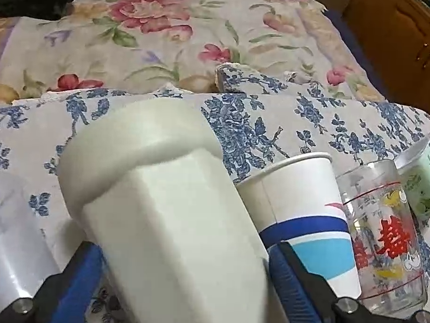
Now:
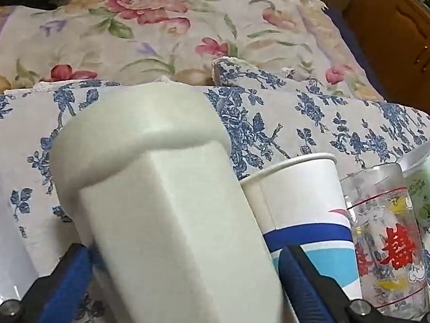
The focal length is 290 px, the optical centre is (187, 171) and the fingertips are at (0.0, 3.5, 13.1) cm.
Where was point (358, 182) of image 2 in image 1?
[356, 179]
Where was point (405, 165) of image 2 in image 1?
[402, 162]
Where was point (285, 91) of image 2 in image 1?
[286, 95]
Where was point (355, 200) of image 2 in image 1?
[353, 195]
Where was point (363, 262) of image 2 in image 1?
[363, 255]
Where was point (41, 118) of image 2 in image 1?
[53, 127]
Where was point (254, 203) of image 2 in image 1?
[254, 201]
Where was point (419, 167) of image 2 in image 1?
[415, 163]
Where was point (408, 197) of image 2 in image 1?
[401, 190]
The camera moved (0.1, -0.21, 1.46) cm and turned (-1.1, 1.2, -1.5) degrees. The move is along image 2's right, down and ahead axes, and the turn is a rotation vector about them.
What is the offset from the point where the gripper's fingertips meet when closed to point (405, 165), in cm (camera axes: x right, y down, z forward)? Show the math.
In image 1: (402, 162)
Lens distortion: too large to triangulate
Depth by eye ≈ 19.4 cm
Right of the camera ≈ 18.6 cm
Down from the camera ≈ -0.5 cm
From the fingertips = (right, down, depth) − fingertips = (18.6, -0.5, 19.4) − (0.0, 3.5, 13.1) = (18.6, -4.0, 6.3) cm
Would closing now pinch that exact spot? no
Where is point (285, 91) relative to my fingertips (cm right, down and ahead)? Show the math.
In image 1: (286, 95)
Lens distortion: too large to triangulate
Depth by eye ≈ 25.4 cm
Right of the camera ≈ 9.2 cm
Down from the camera ≈ -7.5 cm
From the fingertips = (right, down, depth) − fingertips = (9.2, -7.5, 25.4) − (0.0, 3.5, 13.1) = (9.2, -11.0, 12.3) cm
Would closing now pinch that exact spot? no
